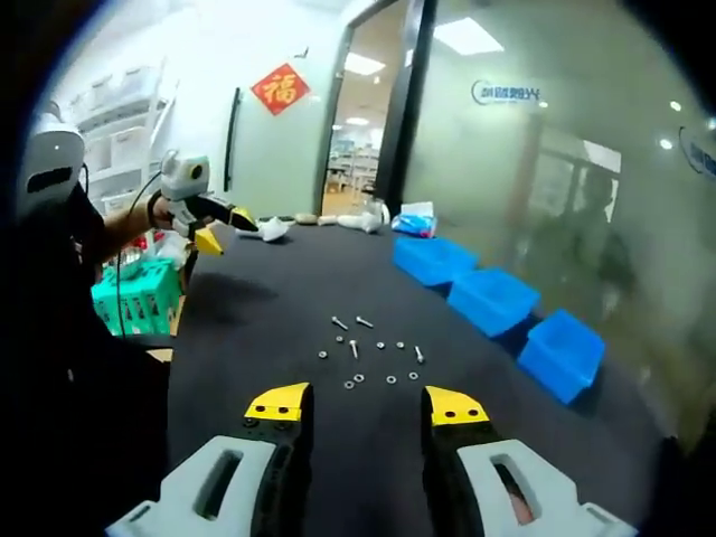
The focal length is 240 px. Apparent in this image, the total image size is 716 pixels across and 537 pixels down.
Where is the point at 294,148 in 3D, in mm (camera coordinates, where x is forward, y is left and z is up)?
(1487, 542, 932)

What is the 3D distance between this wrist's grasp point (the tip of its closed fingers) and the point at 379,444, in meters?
0.094

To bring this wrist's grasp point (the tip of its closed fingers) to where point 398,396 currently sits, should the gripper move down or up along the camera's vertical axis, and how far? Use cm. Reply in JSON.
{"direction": "down", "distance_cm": 6.5}

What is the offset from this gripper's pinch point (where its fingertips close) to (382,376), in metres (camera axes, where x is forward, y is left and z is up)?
(0.108, -0.002, -0.051)

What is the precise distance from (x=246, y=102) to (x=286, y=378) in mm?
1815

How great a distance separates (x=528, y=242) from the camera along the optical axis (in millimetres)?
501

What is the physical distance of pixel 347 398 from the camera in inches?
8.04

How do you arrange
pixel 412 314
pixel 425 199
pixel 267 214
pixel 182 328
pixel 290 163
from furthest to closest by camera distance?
pixel 267 214, pixel 290 163, pixel 425 199, pixel 412 314, pixel 182 328

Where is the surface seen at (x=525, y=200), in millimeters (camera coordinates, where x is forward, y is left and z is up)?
(491, -400, 193)

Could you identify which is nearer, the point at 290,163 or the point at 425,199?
the point at 425,199

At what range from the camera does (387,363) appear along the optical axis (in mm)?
256

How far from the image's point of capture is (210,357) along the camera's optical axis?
0.206 meters

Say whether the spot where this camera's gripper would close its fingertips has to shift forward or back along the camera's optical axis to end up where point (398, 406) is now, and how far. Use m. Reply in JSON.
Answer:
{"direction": "forward", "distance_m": 0.076}

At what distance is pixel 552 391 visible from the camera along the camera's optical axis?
0.219 meters

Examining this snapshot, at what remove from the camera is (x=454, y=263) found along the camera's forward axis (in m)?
0.466

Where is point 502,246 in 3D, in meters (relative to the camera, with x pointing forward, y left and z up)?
(0.575, -0.367, 0.081)

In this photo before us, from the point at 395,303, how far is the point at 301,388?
0.286 metres

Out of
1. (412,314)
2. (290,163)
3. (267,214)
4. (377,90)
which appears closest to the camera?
(412,314)

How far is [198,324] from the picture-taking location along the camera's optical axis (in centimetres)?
24.2

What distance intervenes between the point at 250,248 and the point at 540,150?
2.415 ft

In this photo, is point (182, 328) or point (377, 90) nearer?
point (182, 328)

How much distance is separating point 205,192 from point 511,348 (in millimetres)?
544

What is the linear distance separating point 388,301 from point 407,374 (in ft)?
0.486

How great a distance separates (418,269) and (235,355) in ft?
1.151

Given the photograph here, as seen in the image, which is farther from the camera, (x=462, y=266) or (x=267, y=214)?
(x=267, y=214)

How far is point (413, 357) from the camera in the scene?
26.9cm

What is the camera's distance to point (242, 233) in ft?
1.716
